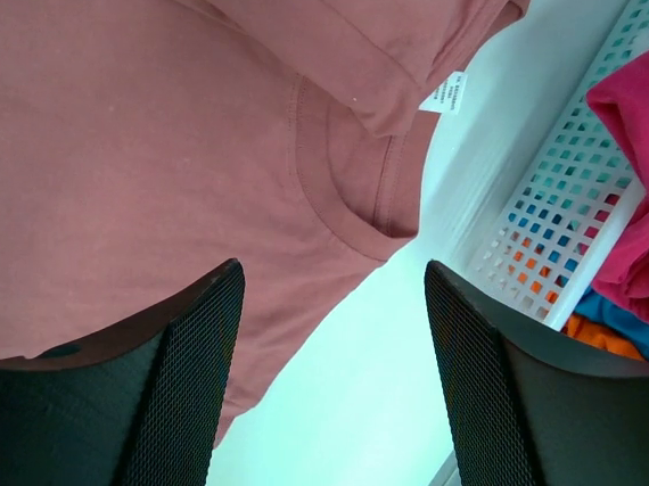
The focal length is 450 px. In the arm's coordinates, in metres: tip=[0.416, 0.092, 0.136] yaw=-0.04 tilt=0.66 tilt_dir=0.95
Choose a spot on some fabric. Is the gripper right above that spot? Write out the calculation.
Fabric: pixel (192, 104)
Going straight down, the gripper lands at: (254, 182)
Error right in the image ≈ -0.030 m
Error up in the image ≈ 0.045 m
Image right, in the arm's axes = (cos(yaw), sin(yaw)) = (cos(-0.04), sin(-0.04)) = (0.999, -0.040)
Image up, in the arm's axes = (-sin(yaw), cos(yaw)) = (0.040, 0.999)
Move = error right × image right + error up × image up = -0.030 × (0.999, -0.040) + 0.045 × (0.040, 0.999) = (-0.028, 0.046) m
Goal = tip + move = (0.416, 0.092) + (-0.028, 0.046) = (0.388, 0.138) m
Distance to move = √((-0.028)² + 0.046²) = 0.054 m
Lined up (within 0.02 m)? 0.054 ≥ 0.02, so no
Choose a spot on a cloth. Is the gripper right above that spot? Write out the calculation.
Cloth: pixel (648, 104)
Going straight down, the gripper lands at: (254, 182)
Error right in the image ≈ 0.143 m
Error up in the image ≈ 0.049 m
Image right, in the arm's axes = (cos(yaw), sin(yaw)) = (cos(-0.04), sin(-0.04)) = (0.999, -0.040)
Image up, in the arm's axes = (-sin(yaw), cos(yaw)) = (0.040, 0.999)
Move = error right × image right + error up × image up = 0.143 × (0.999, -0.040) + 0.049 × (0.040, 0.999) = (0.145, 0.043) m
Goal = tip + move = (0.416, 0.092) + (0.145, 0.043) = (0.561, 0.135) m
Distance to move = √(0.145² + 0.043²) = 0.151 m
Lined up (within 0.02 m)? 0.151 ≥ 0.02, so no
